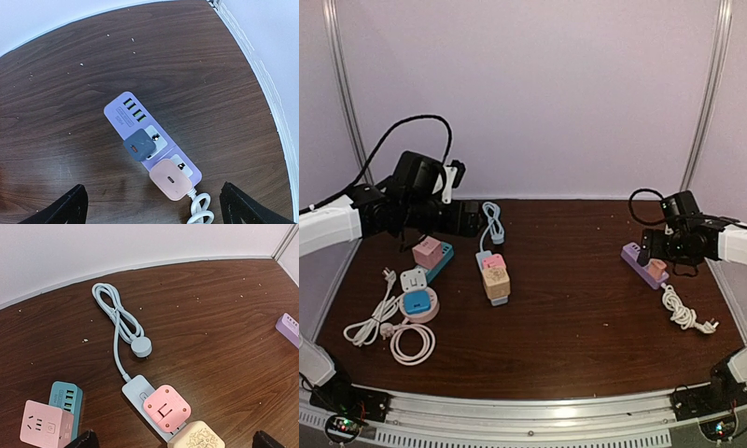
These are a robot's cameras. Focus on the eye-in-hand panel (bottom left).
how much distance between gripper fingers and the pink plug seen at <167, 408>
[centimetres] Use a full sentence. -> The distance from the fingertips to the pink plug seen at <167, 408> is 18.5 centimetres.
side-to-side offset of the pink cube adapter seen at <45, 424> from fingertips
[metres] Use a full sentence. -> Laterally, the pink cube adapter seen at <45, 424> lies away from the gripper tips by 0.167 metres left.
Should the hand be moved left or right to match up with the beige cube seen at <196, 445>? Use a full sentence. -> In the photo, the beige cube seen at <196, 445> is found to the right of the gripper.
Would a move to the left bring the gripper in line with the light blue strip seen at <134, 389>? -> Yes
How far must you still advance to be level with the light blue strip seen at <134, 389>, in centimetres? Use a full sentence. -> The light blue strip seen at <134, 389> lies ahead of the gripper tips, along the gripper axis, by 17.9 centimetres.
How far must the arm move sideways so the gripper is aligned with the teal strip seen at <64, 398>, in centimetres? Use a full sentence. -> The TCP must translate sideways to align with the teal strip seen at <64, 398>, by 18.1 centimetres left.
